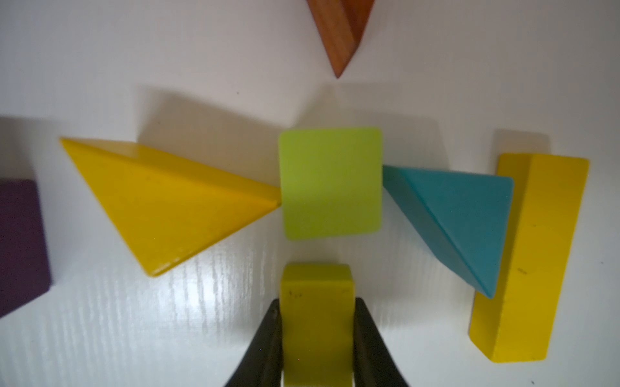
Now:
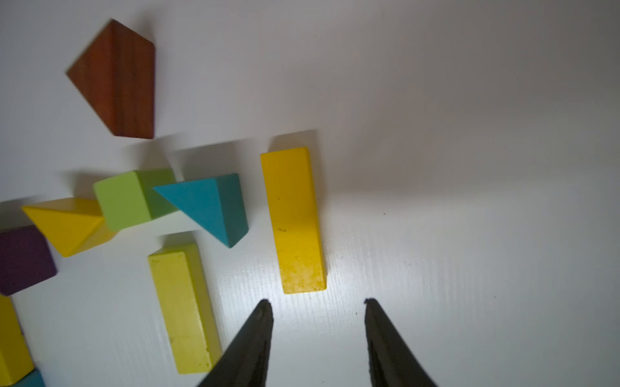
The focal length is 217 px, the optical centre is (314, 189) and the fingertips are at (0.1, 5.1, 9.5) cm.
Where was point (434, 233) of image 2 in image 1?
out of view
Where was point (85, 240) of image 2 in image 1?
[211, 242]
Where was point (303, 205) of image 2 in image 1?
[560, 242]
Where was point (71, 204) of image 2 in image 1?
[147, 157]
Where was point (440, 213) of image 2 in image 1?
out of view
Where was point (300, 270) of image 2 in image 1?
[523, 332]
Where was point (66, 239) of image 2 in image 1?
[165, 235]
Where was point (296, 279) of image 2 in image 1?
[514, 343]
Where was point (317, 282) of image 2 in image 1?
[539, 350]
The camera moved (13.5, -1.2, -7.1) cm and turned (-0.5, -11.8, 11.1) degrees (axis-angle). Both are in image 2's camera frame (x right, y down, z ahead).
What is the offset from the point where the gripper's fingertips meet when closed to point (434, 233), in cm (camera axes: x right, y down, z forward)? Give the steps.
Match in image 1: out of view, so can't triangulate
Estimated depth ≈ 15.7 cm
Right of the camera ≈ 8.6 cm
Down from the camera ≈ 3.0 cm
Offset = (right, down, depth) − fingertips = (8.6, 3.0, 15.7) − (0.1, 5.1, 9.5) = (8.5, -2.1, 6.2) cm
Would closing now pinch that exact spot? no
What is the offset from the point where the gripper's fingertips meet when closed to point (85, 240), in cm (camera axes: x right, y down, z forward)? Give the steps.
Match in image 1: (211, 242)
Lens distortion: small
Corrected for the turn = (211, 242) rotated by (0.5, 11.8, -11.1) degrees = (272, 250)
Shift in x = 272 − 85 = 187 px
Pixels from centre = 272 − 314 = -42 px
Depth = (focal length × move right − pixels from centre × move ahead) / shift = (217 × 13.5 − (-42) × (-7.1)) / 187 = (2929.5 − 298.2) / 187 = 2631.3 / 187 = 14.1 cm
Right of the camera ≈ -14.9 cm
Down from the camera ≈ 3.1 cm
Offset = (right, down, depth) − fingertips = (-14.9, 3.1, 14.1) − (0.1, 5.1, 9.5) = (-15.0, -2.0, 4.6) cm
Would closing now pinch that exact spot? no
